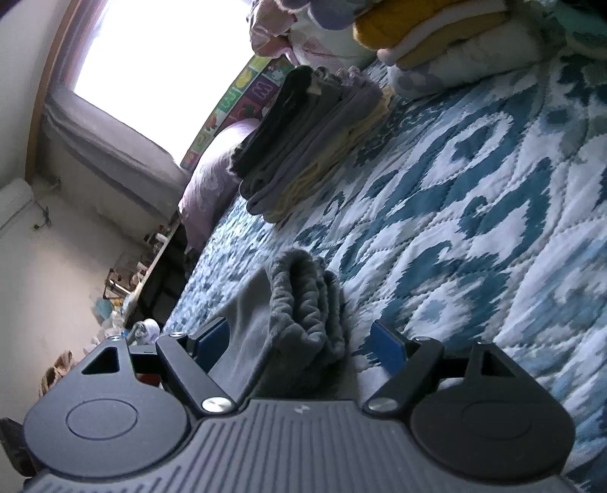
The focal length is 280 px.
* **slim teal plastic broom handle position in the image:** Not in this picture.
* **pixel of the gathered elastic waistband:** (304, 302)
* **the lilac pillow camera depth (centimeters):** 124.2
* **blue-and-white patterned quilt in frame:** Yes.
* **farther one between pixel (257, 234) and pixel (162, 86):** pixel (162, 86)
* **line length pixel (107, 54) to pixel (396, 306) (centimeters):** 233.1
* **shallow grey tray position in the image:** Can't see any shallow grey tray.
